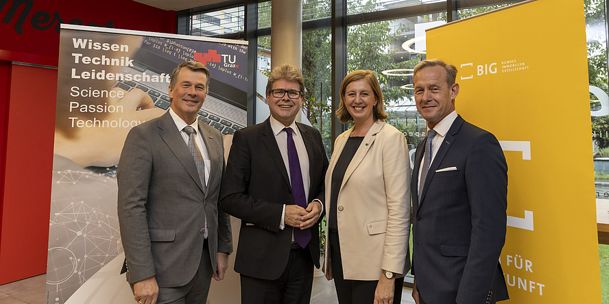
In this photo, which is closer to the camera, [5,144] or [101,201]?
[101,201]

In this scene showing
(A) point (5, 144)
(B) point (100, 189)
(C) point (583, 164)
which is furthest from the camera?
(A) point (5, 144)

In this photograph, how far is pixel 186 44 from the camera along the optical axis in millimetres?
2914

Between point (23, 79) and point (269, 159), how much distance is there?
13.1 ft

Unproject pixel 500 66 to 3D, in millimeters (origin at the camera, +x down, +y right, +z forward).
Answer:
(-482, 1105, 2031)

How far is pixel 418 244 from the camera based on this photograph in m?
1.65

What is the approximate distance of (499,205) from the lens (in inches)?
56.1

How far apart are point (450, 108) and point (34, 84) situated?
15.8 ft

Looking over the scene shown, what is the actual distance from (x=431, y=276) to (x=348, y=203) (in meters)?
0.51

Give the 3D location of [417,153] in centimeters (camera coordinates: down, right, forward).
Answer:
(1, 57, 183)

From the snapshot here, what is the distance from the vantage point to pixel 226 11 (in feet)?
19.0

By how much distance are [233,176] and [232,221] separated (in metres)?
1.38

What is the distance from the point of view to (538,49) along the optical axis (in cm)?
187

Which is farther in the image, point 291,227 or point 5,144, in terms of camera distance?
point 5,144

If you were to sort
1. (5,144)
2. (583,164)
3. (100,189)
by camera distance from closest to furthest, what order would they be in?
(583,164) → (100,189) → (5,144)

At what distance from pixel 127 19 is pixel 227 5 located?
1493mm

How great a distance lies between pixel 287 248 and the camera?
6.19 ft

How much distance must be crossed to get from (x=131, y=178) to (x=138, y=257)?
37 cm

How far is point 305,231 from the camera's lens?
197 centimetres

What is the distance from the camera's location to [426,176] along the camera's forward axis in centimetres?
162

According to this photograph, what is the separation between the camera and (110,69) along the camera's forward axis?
273 cm

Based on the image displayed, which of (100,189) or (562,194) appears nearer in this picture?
(562,194)

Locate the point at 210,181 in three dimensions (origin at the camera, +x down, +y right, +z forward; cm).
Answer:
(16, -51, 195)
